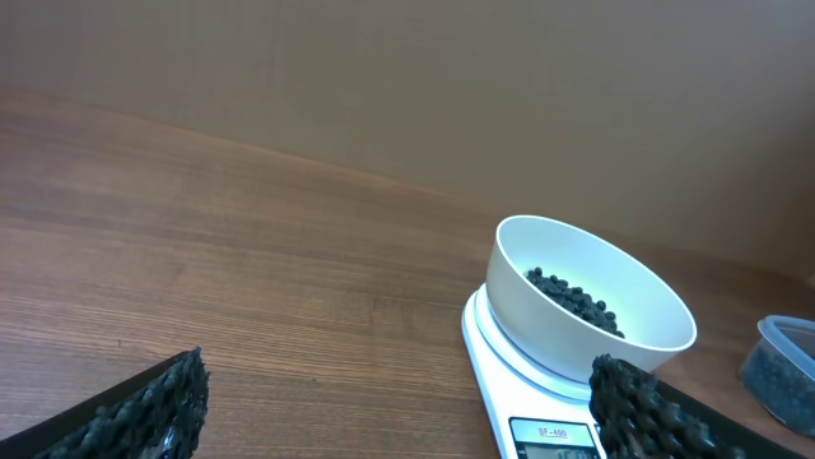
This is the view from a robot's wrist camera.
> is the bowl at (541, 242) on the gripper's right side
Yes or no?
Yes.
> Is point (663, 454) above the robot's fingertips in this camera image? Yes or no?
No.
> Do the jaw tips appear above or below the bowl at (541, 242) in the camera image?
Below.
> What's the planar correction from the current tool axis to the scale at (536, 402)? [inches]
Right by 3.7 in and down by 6.9 in.
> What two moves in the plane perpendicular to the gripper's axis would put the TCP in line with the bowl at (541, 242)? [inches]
Right by 5.1 in and down by 4.7 in.
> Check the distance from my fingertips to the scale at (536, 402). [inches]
~9.8 in.
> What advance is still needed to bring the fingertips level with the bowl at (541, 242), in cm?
~29.0 cm.
